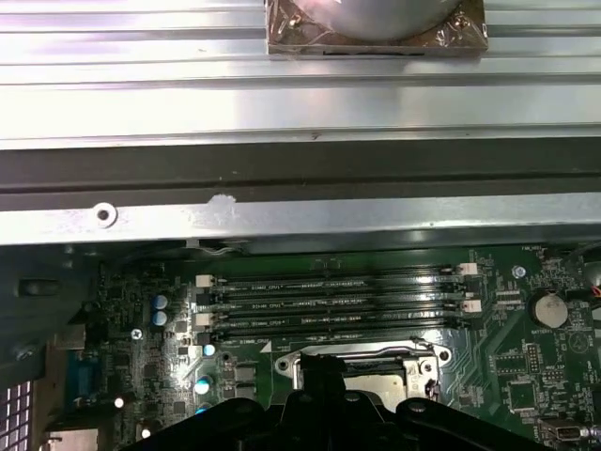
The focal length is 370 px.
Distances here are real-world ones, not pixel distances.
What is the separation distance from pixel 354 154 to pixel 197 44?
0.230m

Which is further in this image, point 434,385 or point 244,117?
point 244,117

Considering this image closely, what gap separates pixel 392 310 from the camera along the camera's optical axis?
22.0cm

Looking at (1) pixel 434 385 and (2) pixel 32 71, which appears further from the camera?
(2) pixel 32 71

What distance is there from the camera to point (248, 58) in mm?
258

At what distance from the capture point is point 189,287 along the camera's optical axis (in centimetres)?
21.9

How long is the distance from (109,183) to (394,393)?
192mm

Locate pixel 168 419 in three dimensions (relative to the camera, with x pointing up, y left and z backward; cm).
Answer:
(-10.6, 7.3, -20.7)

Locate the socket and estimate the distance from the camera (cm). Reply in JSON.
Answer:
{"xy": [362, 367], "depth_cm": 21.1}

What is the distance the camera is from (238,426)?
0.101 metres

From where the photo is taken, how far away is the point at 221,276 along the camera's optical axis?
8.24 inches

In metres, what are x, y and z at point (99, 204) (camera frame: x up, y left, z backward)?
(0.005, 0.039, -0.072)

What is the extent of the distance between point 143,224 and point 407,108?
23.3 cm

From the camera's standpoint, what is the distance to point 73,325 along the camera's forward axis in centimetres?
18.8

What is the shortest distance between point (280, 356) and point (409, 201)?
0.538 feet

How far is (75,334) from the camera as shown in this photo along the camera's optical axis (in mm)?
188

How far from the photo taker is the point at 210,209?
74 millimetres

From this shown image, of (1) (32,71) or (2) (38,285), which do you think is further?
(1) (32,71)
